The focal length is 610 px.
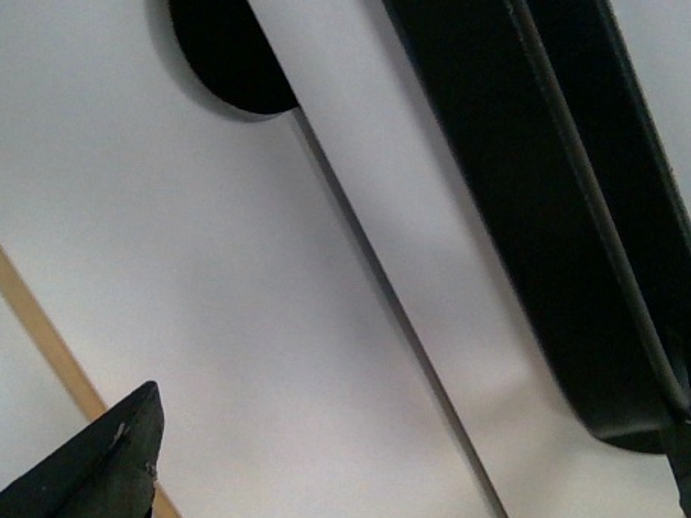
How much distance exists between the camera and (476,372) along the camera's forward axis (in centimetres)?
11.9

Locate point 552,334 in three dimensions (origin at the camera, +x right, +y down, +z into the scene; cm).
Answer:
(3.0, 1.1, 8.8)

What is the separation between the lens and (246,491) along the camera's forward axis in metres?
0.17

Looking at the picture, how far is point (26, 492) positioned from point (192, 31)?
87 millimetres

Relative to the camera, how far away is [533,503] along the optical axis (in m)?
0.13

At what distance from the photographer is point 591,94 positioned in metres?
0.08

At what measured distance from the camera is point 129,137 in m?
0.13

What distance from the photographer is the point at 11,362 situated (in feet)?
0.57

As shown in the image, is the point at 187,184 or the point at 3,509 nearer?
the point at 3,509

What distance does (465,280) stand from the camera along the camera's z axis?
0.11 metres

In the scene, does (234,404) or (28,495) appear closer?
(28,495)

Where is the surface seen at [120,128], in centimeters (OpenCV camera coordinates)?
(-5.0, -2.9, 13.4)

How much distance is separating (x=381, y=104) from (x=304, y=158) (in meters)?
0.02

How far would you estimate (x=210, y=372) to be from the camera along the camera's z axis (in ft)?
0.50

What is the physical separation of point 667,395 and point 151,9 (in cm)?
11.4

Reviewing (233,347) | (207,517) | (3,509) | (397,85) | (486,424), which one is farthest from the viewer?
(207,517)

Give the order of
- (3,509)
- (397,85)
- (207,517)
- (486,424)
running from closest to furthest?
1. (3,509)
2. (397,85)
3. (486,424)
4. (207,517)

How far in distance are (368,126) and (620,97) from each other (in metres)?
0.04

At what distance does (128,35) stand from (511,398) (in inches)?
4.18

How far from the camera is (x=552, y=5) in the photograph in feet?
0.26

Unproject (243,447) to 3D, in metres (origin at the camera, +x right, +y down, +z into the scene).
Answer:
(-0.027, 0.050, 0.160)

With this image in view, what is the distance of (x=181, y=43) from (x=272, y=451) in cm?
10.1

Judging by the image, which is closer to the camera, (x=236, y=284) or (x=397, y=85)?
(x=397, y=85)
